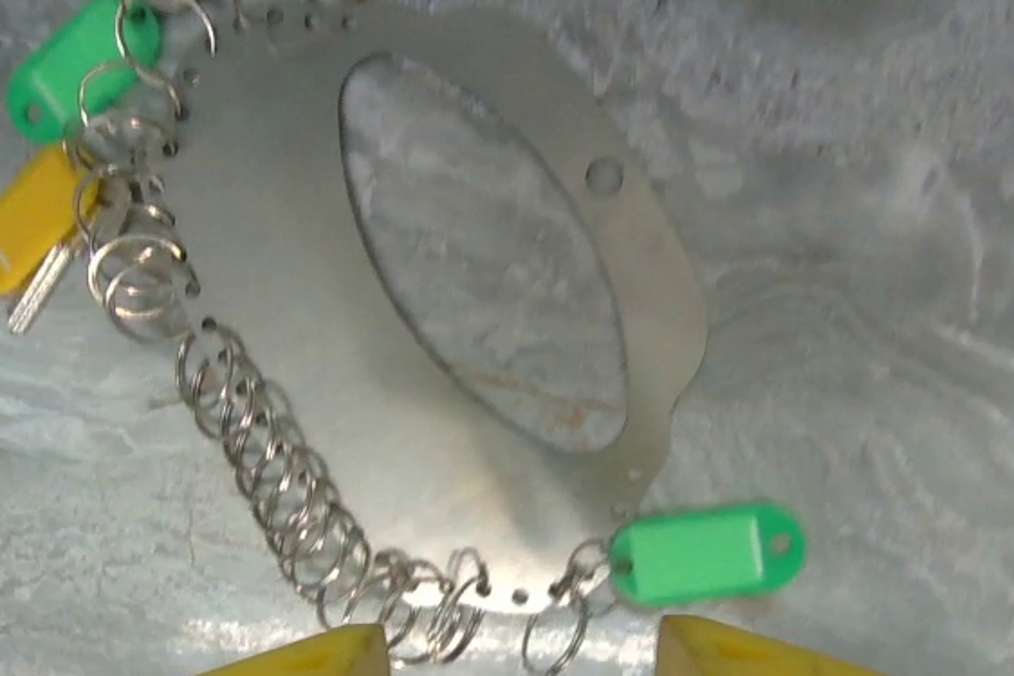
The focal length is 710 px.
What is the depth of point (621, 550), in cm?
17.9
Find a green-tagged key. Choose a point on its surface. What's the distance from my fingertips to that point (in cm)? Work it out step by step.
Where the fingertips would meet: at (524, 654), depth ≈ 9.3 cm
Green-tagged key: at (691, 557), depth ≈ 17.6 cm
Ahead = object depth - fingertip depth = 17.6 - 9.3 = 8.3 cm
Right of the fingertips ≈ 4.3 cm
Down from the fingertips ≈ 0.7 cm
Distance = √(ahead² + right² + down²) = √(8.3² + 4.3² + 0.7²) = 9.4 cm
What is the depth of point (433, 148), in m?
0.177
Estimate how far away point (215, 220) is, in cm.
18.4
